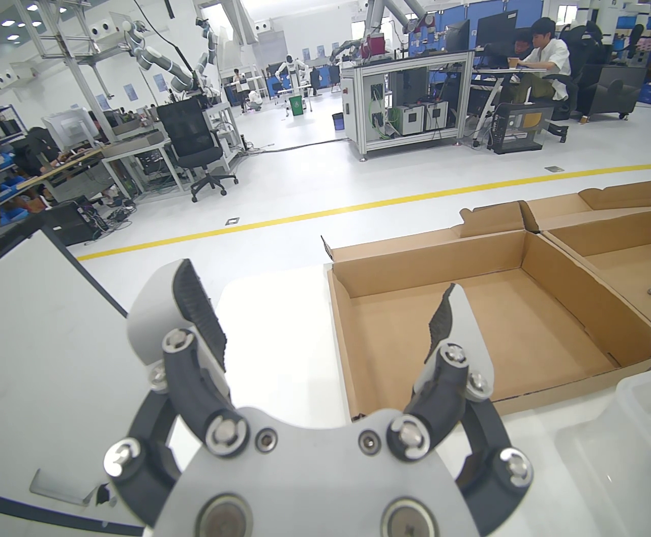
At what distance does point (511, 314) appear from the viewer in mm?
328

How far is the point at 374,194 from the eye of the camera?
2.229 meters

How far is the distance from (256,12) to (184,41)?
1.844m

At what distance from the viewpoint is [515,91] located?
7.872 ft

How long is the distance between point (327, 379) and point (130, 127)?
4537 mm

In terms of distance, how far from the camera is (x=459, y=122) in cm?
275.7

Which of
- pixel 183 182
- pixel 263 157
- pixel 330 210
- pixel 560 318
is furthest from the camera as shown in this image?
pixel 263 157

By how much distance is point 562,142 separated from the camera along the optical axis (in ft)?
8.117

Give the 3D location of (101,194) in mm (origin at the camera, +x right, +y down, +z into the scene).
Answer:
(-3058, -1107, 3282)

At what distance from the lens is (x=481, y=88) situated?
8.343 ft

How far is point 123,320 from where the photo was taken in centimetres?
53.2

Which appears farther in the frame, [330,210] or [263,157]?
[263,157]

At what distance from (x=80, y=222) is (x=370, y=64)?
11.795ft

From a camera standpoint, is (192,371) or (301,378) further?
(301,378)

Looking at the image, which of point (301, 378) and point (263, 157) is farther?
point (263, 157)

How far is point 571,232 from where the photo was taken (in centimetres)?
35.3

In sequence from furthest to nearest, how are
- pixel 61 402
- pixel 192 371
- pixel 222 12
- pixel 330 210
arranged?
pixel 222 12 > pixel 330 210 > pixel 61 402 > pixel 192 371

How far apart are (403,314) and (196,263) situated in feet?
6.137

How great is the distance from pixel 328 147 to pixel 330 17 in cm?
311.5

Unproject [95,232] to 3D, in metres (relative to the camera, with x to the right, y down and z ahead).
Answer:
(-2.557, -0.460, 2.676)

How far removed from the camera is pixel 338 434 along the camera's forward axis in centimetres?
6.0

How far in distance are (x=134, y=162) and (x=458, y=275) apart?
14.726 ft

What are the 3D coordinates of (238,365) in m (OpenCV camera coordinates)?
(-0.116, 0.136, 0.354)
